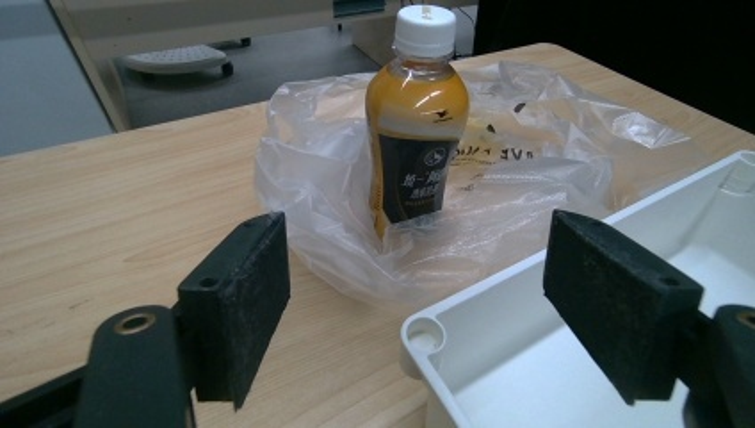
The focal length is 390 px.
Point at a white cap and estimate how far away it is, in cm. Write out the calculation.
Pixel: (426, 22)
Edges: (396, 31), (454, 31)
Size in the image = 454 - 396 = 58 px
Actual size ~ 2.9 cm
Distance from the camera = focal length * actual size / size in the image = 390 * 2.9 / 58 = 19.5 cm
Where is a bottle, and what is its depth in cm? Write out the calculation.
Pixel: (417, 97)
Edges: (367, 121), (465, 121)
Size in the image = 465 - 367 = 98 px
Actual size ~ 5.4 cm
Distance from the camera = focal length * actual size / size in the image = 390 * 5.4 / 98 = 21.5 cm
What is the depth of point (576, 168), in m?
0.210
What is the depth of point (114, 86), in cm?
143.7
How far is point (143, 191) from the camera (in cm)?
33.2
